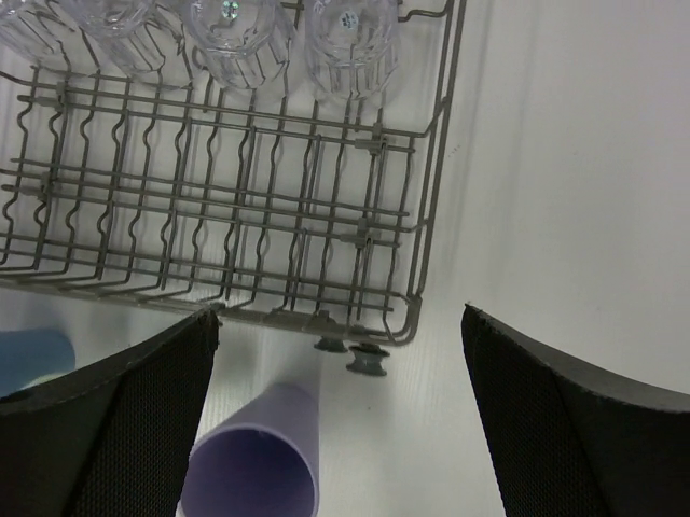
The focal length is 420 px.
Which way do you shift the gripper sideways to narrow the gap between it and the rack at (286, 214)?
left

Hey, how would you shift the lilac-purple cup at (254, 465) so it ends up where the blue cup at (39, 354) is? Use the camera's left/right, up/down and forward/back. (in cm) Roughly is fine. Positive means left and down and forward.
[18, -9, 1]

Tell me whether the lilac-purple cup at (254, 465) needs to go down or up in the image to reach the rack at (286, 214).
up

